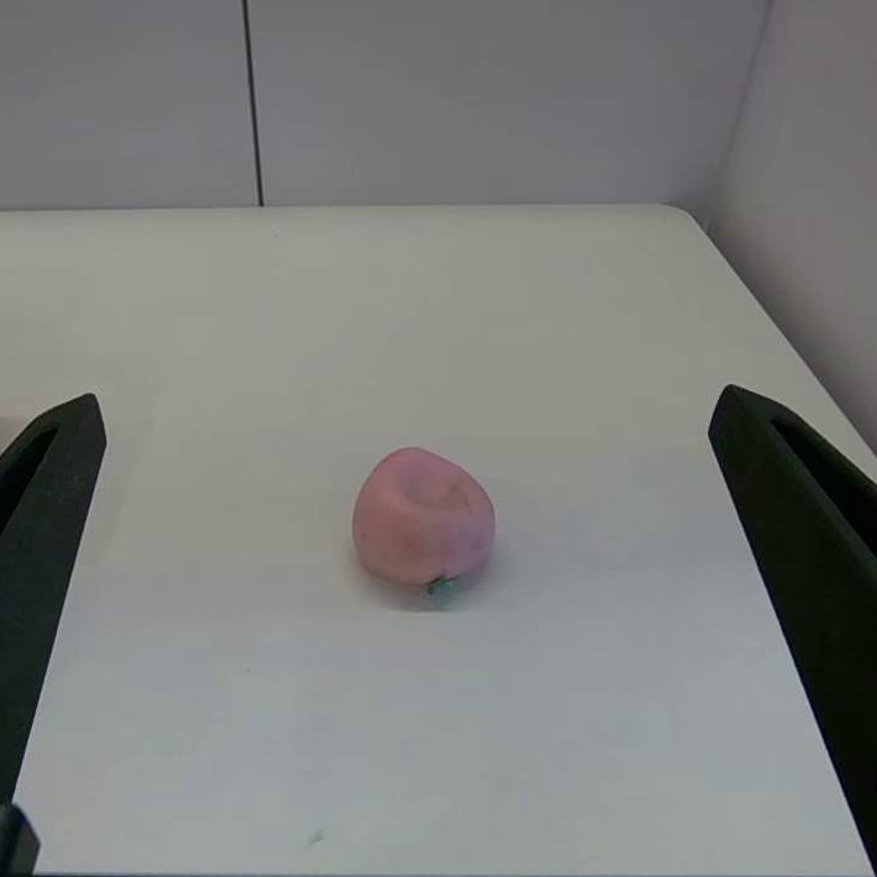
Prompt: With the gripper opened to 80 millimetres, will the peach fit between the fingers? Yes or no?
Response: Yes

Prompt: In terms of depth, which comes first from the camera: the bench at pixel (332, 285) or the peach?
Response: The peach

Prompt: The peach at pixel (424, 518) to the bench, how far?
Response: 302 millimetres

